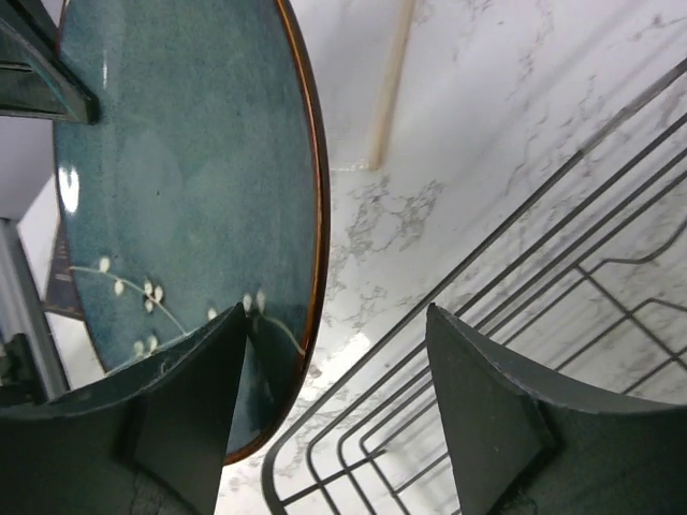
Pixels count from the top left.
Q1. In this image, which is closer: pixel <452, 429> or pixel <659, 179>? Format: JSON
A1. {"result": "pixel <452, 429>"}

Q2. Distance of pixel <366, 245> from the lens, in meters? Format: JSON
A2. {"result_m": 0.350}

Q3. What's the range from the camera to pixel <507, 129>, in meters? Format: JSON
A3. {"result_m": 0.309}

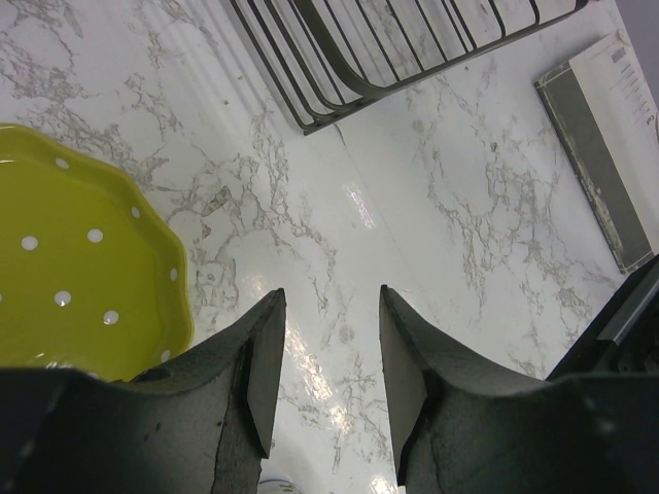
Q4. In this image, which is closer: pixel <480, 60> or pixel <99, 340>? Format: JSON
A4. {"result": "pixel <99, 340>"}

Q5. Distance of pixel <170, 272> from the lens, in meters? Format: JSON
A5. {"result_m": 0.235}

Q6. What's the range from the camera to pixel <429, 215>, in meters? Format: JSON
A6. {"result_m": 0.356}

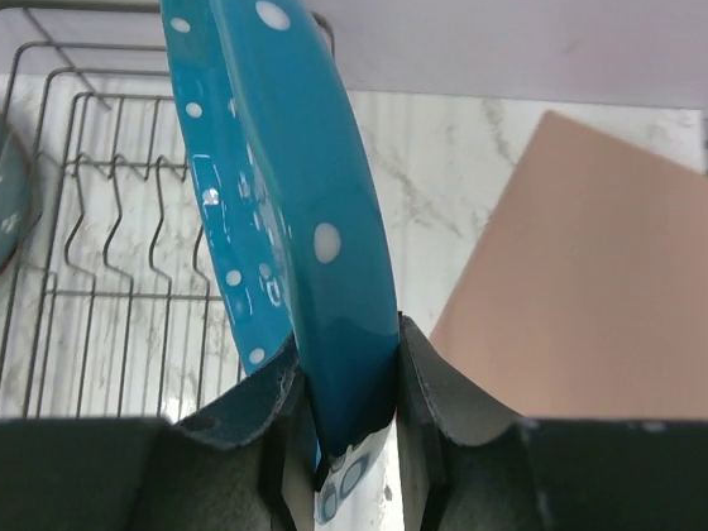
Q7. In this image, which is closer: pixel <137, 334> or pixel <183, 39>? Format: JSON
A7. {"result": "pixel <183, 39>"}

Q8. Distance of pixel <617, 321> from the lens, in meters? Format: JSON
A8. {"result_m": 0.399}

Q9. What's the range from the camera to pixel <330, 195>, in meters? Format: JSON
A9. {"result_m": 0.098}

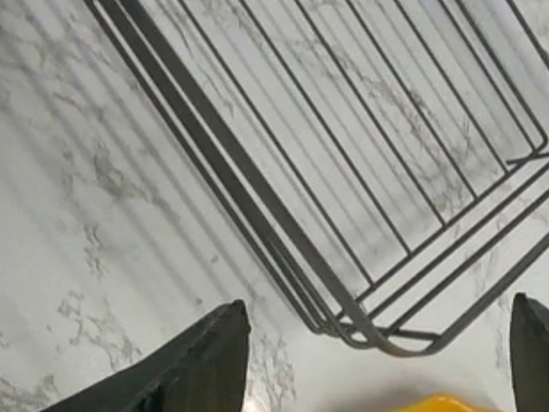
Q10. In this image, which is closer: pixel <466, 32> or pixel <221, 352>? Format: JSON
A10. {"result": "pixel <221, 352>"}

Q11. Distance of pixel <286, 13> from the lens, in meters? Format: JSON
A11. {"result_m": 0.408}

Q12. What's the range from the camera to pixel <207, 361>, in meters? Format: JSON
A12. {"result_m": 0.117}

